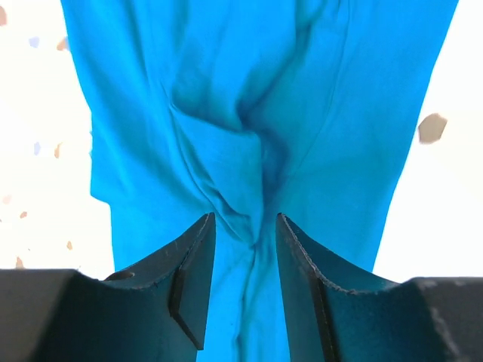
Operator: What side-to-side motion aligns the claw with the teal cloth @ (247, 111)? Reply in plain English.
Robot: Probably 0.1 cm right.
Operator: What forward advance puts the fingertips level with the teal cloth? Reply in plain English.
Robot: Roughly 7.1 cm.
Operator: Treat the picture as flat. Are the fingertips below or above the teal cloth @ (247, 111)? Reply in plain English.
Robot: In the picture, the fingertips are below the teal cloth @ (247, 111).
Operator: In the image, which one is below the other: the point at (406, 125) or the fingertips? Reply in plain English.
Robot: The fingertips appear below the point at (406, 125) in the image.
